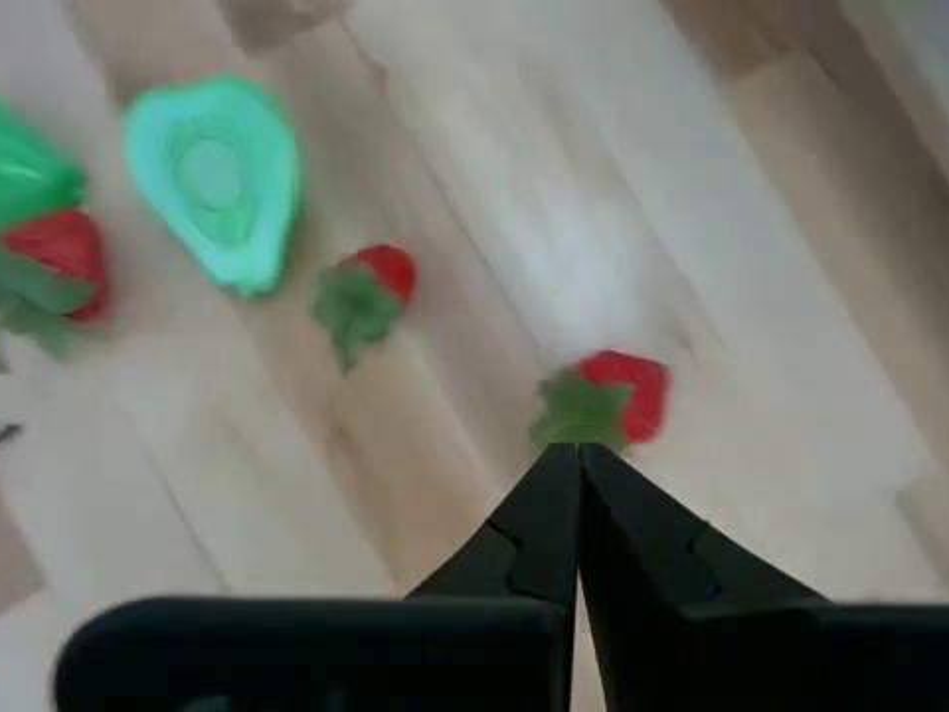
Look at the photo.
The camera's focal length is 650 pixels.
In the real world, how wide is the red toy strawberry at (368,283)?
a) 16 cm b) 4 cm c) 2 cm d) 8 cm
c
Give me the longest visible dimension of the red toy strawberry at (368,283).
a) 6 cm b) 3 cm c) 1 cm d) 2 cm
b
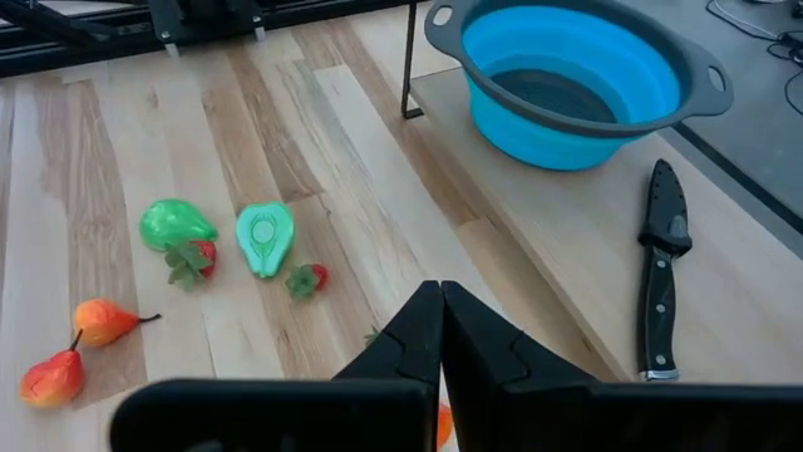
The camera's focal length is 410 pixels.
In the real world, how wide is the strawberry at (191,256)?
3 cm
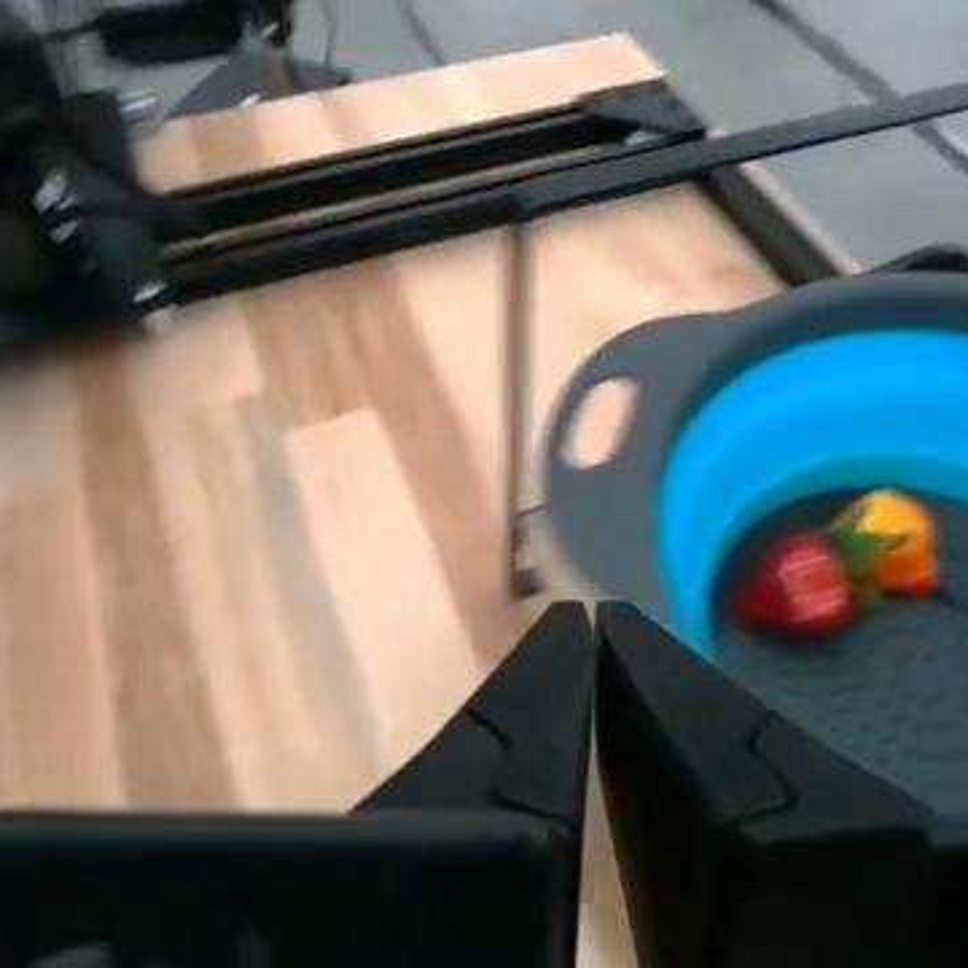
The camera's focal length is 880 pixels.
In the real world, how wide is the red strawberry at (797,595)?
3 cm
